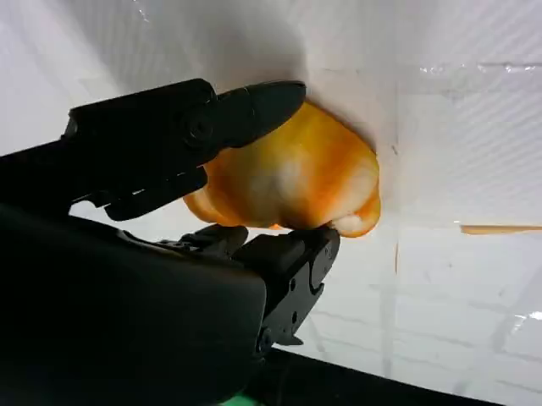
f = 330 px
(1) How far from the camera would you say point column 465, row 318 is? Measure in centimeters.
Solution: ~24.7 centimeters
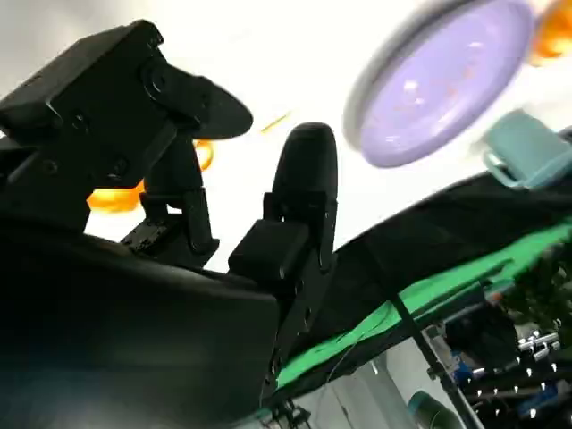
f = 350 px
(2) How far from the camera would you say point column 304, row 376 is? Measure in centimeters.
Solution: ~96.2 centimeters
